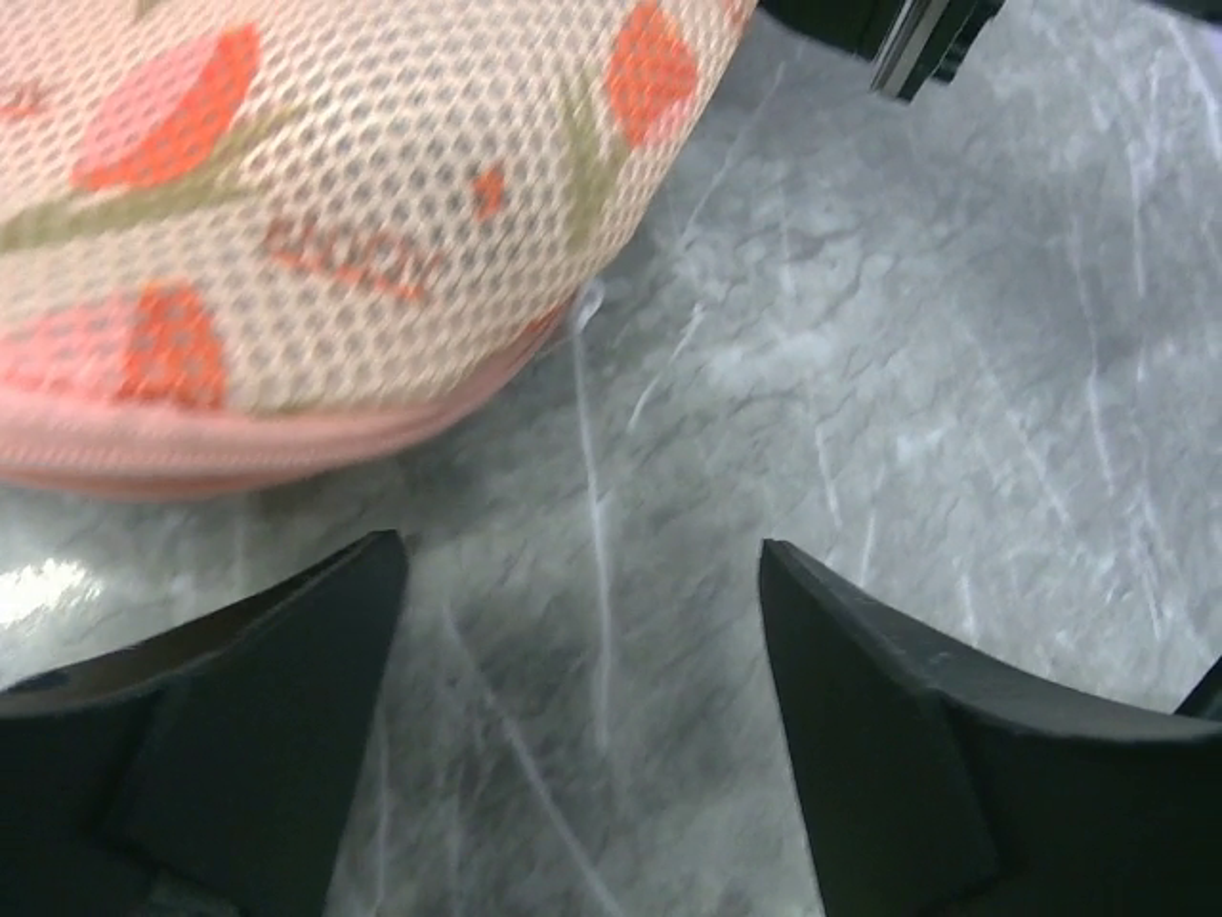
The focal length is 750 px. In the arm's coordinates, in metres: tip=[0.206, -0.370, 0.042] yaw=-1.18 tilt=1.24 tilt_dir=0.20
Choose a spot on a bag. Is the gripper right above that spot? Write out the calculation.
Bag: pixel (298, 224)
Going straight down, the gripper lands at: (528, 571)
Offset right in the picture ≈ -0.060 m
Offset up in the picture ≈ 0.029 m
Picture right, in the arm's axes = (cos(yaw), sin(yaw)) = (cos(-1.18), sin(-1.18)) = (0.381, -0.925)
Picture up, in the arm's axes = (-sin(yaw), cos(yaw)) = (0.925, 0.381)
Move = offset right × picture right + offset up × picture up = -0.060 × (0.381, -0.925) + 0.029 × (0.925, 0.381) = (0.004, 0.067) m
Goal = tip + move = (0.206, -0.370) + (0.004, 0.067) = (0.210, -0.303) m
Length of the move = √(0.004² + 0.067²) = 0.067 m
Lined up (within 0.02 m)? 0.067 ≥ 0.02, so no
